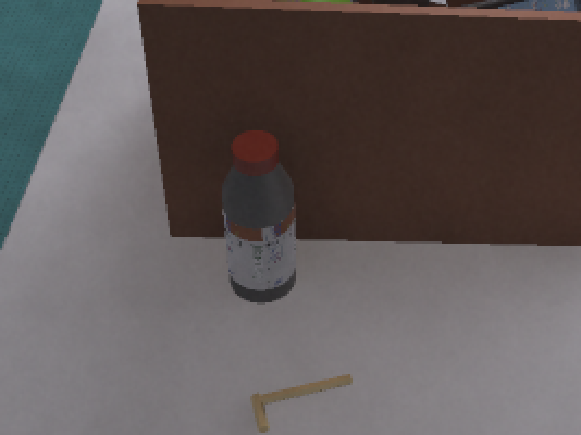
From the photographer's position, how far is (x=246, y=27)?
2.372 feet

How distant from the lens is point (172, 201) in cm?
84.9

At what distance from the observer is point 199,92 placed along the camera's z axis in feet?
2.519

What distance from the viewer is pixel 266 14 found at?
71.4cm

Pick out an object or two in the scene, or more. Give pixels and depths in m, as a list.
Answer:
- hex key (292, 394): 0.775 m
- bottle (260, 220): 0.768 m

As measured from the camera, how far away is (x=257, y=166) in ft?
2.439

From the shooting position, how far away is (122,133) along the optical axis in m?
0.957
